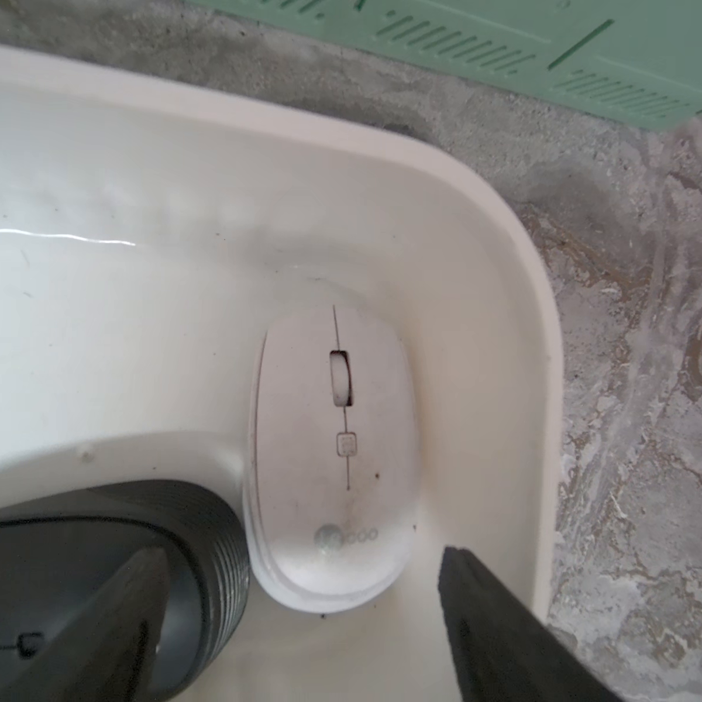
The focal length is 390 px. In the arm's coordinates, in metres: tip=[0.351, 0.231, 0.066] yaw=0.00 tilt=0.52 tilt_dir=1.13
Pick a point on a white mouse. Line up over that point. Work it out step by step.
White mouse: at (331, 486)
Spot straight below the gripper: (291, 527)
Gap right in the picture ≈ 0.012 m
Gap up in the picture ≈ 0.011 m
Picture right, in the arm's axes = (cos(yaw), sin(yaw)) = (cos(0.00), sin(0.00)) = (1.000, 0.000)
Picture up, in the arm's axes = (-sin(yaw), cos(yaw)) = (0.000, 1.000)
Move = gap right · picture right + gap up · picture up = 0.012 · (1.000, 0.000) + 0.011 · (0.000, 1.000) = (0.012, 0.011) m
Goal = tip + move = (0.351, 0.231) + (0.012, 0.011) = (0.363, 0.242) m
Distance to move = √(0.012² + 0.011²) = 0.016 m
Lined up before moving (within 0.02 m)? 0.016 < 0.02, so yes
